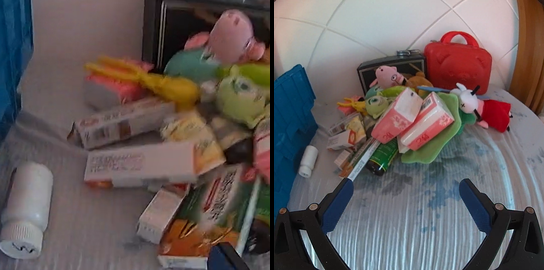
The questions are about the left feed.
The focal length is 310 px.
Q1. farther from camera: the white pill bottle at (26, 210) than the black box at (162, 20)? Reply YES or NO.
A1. NO

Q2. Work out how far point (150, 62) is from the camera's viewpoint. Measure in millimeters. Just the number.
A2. 572

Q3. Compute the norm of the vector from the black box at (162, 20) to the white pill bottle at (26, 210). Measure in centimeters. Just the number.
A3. 38.0

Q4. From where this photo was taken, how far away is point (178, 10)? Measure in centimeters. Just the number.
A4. 49.2

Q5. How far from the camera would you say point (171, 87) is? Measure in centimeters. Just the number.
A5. 44.4

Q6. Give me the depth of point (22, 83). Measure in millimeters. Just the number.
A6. 570

